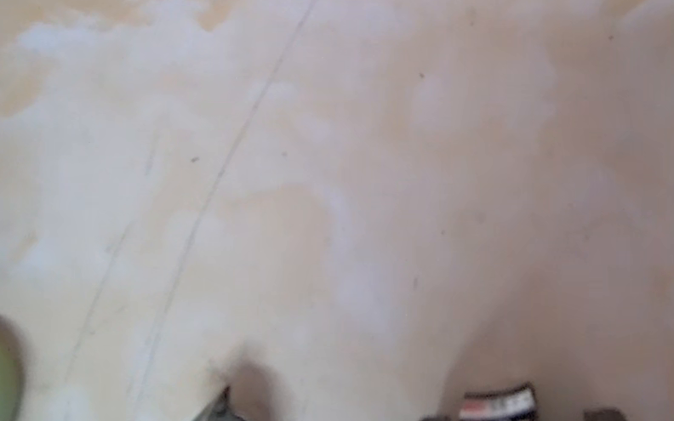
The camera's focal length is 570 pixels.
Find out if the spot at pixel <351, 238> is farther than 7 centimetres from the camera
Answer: Yes.
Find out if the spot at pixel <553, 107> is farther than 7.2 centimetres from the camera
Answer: Yes.
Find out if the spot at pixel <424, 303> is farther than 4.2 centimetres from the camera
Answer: Yes.
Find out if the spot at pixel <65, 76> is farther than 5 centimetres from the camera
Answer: Yes.
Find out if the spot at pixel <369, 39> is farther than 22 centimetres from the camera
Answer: No.
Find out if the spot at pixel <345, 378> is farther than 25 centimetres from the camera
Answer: No.
